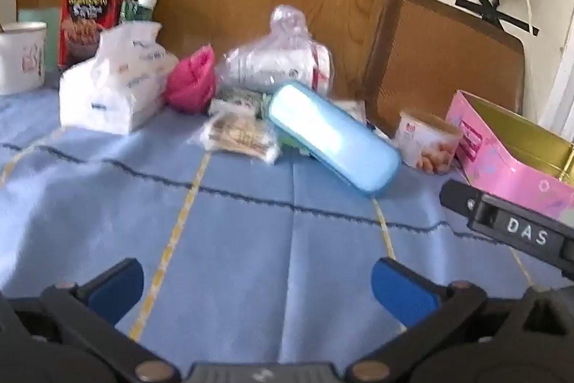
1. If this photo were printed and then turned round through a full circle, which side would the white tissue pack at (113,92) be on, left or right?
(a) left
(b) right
(a)
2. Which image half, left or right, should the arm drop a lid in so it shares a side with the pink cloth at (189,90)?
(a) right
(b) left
(b)
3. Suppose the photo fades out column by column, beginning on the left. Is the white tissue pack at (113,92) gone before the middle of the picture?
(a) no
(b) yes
(b)
